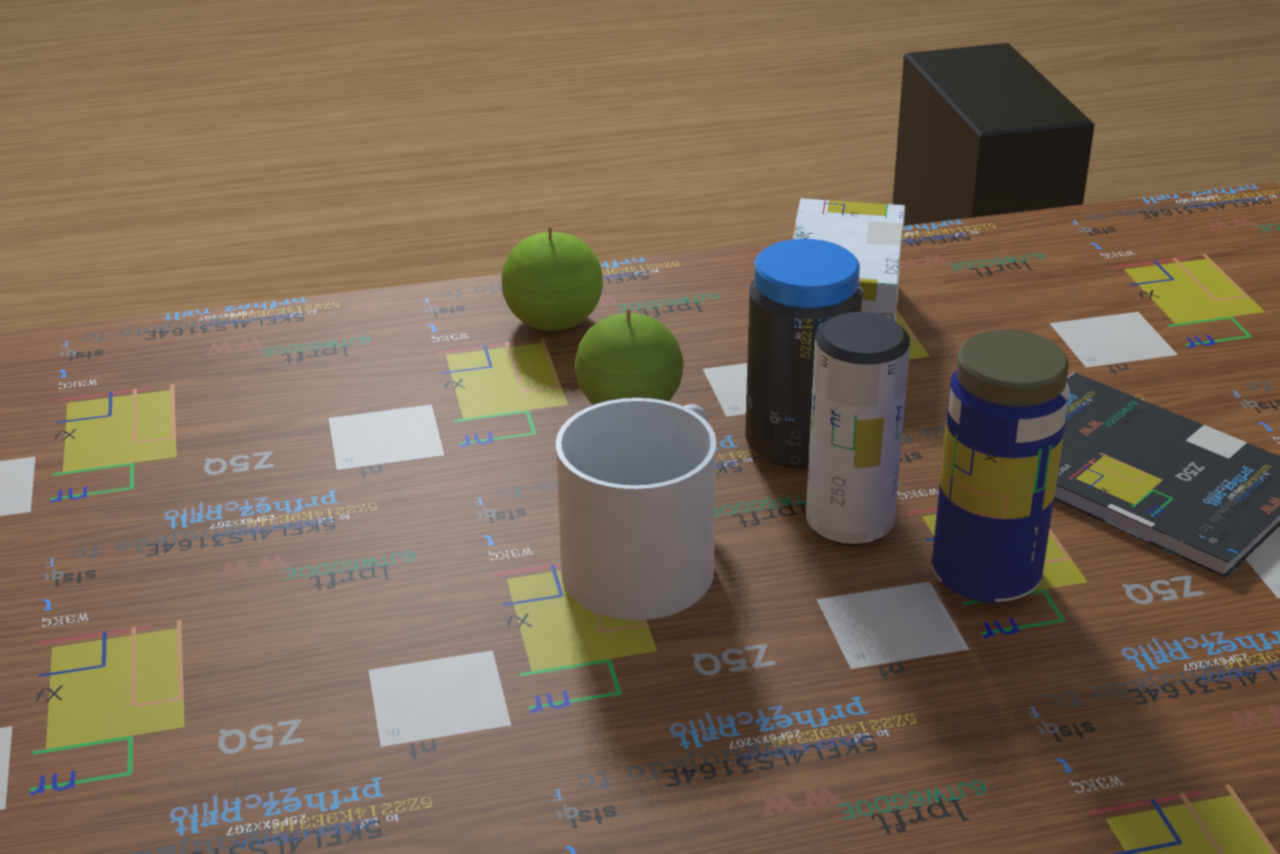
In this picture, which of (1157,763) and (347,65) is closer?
(1157,763)

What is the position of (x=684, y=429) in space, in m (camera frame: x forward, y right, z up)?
(1.026, 0.025, -0.001)

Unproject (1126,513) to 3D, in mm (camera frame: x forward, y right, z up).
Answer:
(1066, 290, -51)

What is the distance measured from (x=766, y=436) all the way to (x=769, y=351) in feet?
0.204

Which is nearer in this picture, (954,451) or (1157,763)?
(1157,763)

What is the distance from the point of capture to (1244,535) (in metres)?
1.047

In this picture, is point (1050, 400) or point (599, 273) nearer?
point (1050, 400)

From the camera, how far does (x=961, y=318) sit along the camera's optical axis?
4.201 ft

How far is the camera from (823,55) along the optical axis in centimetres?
359.2

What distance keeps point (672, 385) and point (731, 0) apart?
2.846 metres

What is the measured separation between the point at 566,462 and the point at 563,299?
0.908ft

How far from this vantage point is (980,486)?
38.15 inches

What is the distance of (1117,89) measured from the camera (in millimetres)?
3440

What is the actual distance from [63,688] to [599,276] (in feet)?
1.549

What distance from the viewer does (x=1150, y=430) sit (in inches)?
44.84

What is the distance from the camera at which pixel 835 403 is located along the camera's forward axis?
100.7 cm

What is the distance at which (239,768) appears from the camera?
913 mm

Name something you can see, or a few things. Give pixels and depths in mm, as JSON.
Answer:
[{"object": "jar", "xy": [1000, 464], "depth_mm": 957}]
